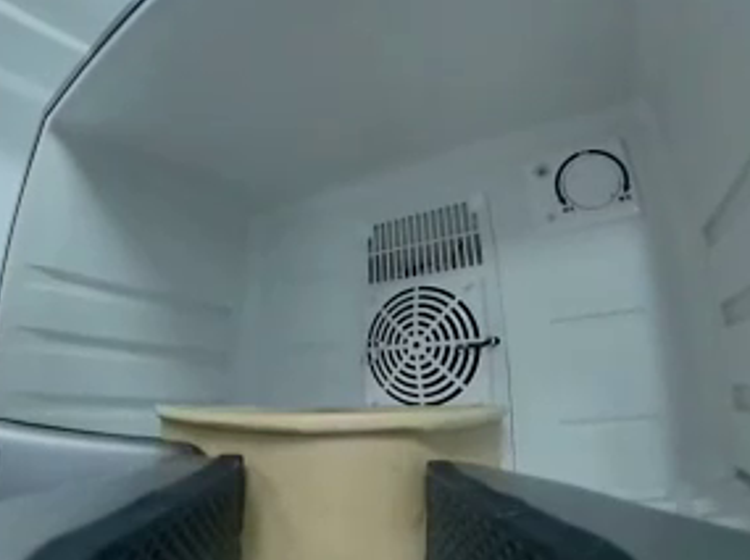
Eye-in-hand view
**Question:** the round fan grille how wide
Answer in inches. Digits only.
**Answer:** 3.2

**Question:** What's the depth to the round fan grille in inches? Digits only.
**Answer:** 10.4

